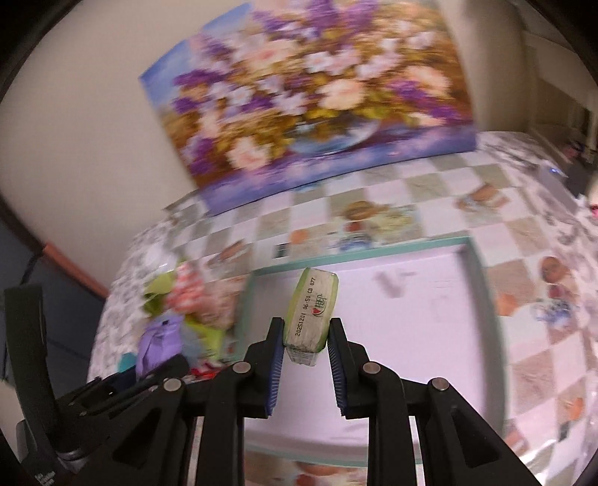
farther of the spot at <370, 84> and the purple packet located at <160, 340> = The spot at <370, 84>.
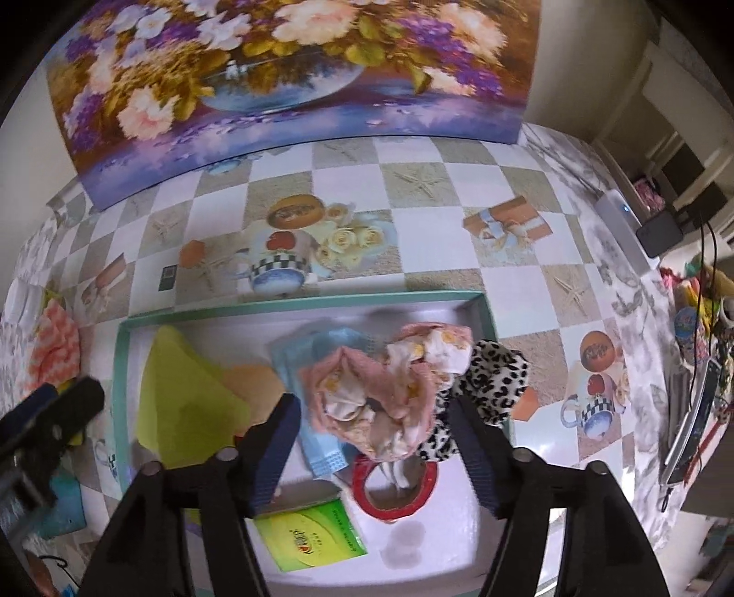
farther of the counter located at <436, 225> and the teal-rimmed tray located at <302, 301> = The counter.
